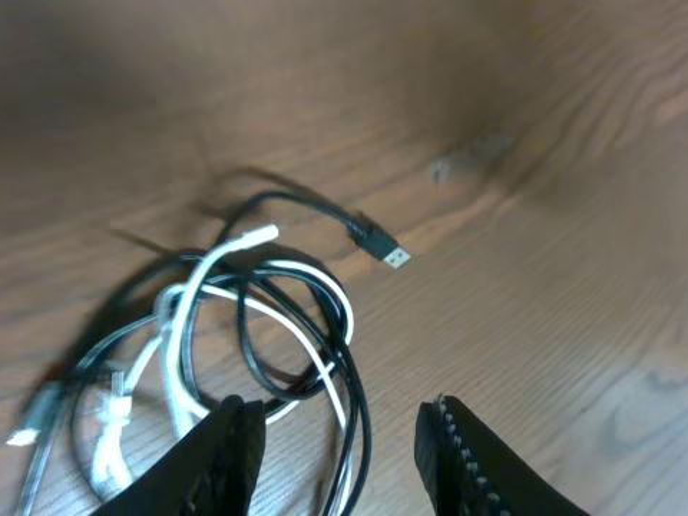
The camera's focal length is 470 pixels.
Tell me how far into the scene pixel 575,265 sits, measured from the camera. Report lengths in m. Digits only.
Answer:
0.353
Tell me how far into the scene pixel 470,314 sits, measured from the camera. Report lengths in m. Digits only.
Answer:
0.301
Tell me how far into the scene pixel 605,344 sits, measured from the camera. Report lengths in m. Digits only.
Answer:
0.362
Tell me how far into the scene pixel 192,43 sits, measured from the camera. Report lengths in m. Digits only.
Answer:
0.232
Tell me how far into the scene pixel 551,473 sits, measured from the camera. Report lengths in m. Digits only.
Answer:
0.322
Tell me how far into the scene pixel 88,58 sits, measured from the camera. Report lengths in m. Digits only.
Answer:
0.209
